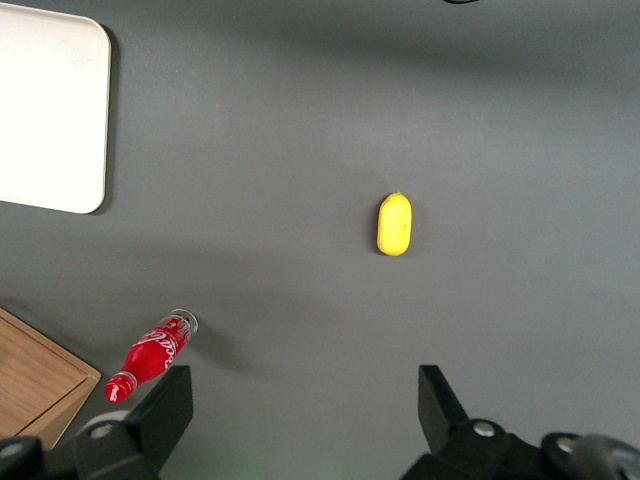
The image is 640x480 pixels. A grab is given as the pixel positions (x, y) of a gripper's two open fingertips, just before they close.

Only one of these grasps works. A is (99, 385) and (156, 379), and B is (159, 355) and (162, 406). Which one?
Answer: A

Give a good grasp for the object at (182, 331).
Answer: [[109, 353], [153, 395]]

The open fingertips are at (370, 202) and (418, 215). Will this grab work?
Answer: Yes

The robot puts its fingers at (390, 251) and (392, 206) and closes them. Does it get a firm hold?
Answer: No

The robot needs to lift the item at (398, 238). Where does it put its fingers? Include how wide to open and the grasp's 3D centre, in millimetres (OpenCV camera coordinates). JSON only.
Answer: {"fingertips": [[369, 222], [414, 223]], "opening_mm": 63, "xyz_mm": [95, -24, 542]}

